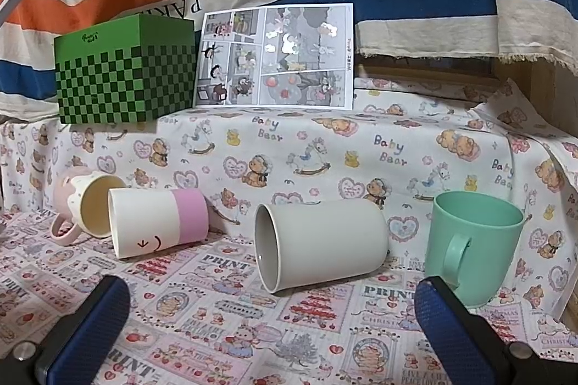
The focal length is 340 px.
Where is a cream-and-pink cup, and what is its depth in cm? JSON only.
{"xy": [149, 220], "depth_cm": 33.5}
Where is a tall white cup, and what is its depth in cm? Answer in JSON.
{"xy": [304, 245], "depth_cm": 27.3}
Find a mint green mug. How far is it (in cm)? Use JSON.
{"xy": [475, 230], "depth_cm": 23.4}
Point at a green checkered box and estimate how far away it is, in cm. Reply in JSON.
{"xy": [131, 68], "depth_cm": 36.3}
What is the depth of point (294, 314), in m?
0.271
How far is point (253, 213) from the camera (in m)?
0.398
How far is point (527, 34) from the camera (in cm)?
19.4
